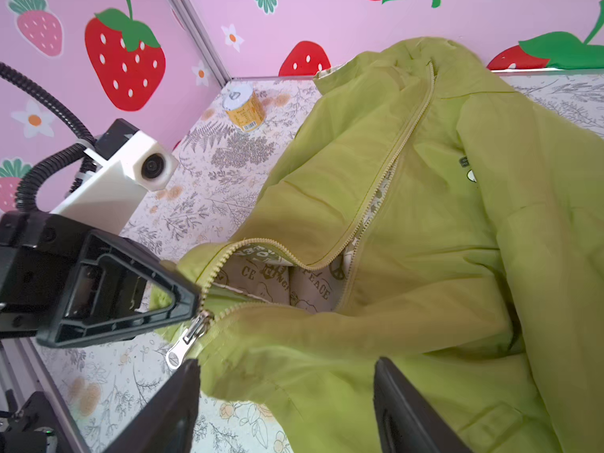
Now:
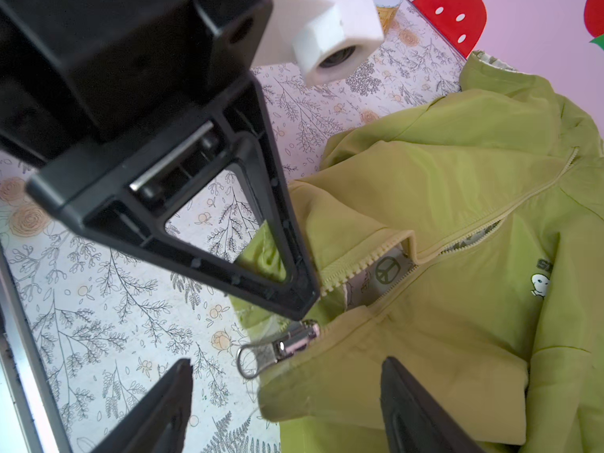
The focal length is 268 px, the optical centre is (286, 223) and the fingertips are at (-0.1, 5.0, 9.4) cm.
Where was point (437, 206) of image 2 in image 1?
[333, 194]
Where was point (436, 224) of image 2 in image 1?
[341, 211]
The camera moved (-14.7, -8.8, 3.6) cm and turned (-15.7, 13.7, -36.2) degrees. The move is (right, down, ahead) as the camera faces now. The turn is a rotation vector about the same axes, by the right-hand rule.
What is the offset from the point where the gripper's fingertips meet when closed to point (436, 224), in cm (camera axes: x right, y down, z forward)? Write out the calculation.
Match in image 1: (341, 211)
Lens distortion: small
Without the rotation = (341, 211) rotated by (15.7, -13.7, 36.2) degrees = (300, 157)
Disparity in x = 300 - 436 = -136 px
Pixels from centre = 300 - 286 = 14 px
Depth = (focal length * move right - pixels from centre * move ahead) / disparity = (268 * (-14.7) - 14 * 3.6) / (-136) = (-3939.6 - 50.4) / (-136) = -3990 / (-136) = 29.3 cm
Right of the camera = (x - centre x) * depth / focal length = (436 - 286) * 29.3 / 268 = 16.4 cm
Down from the camera = (y - centre y) * depth / focal length = (224 - 223) * 29.3 / 268 = 0.1 cm
Offset = (right, down, depth) - fingertips = (16.4, 0.1, 29.3) - (-0.1, 5.0, 9.4) = (16.5, -4.9, 19.9) cm
Would the fingertips close on that exact spot? no
